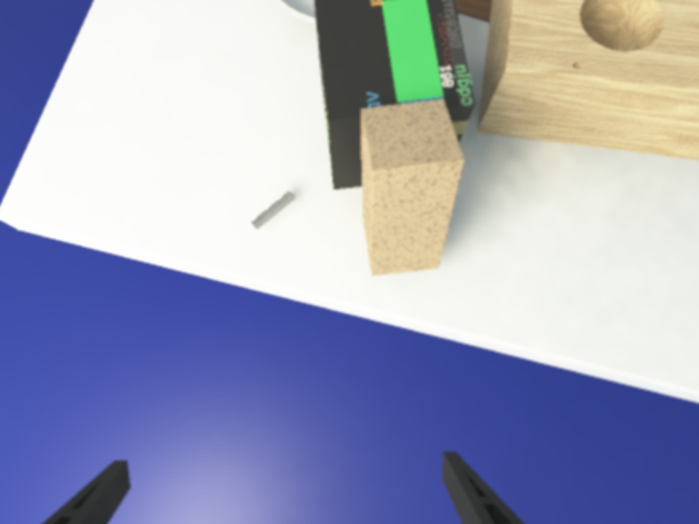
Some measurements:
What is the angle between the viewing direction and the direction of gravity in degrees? 18°
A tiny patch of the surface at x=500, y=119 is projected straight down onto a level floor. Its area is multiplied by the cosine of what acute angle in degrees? 90°
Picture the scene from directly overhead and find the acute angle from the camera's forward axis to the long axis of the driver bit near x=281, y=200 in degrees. 48°
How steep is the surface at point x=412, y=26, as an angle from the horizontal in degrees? 0°
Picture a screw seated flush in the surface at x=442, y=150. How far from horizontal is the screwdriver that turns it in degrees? 72°
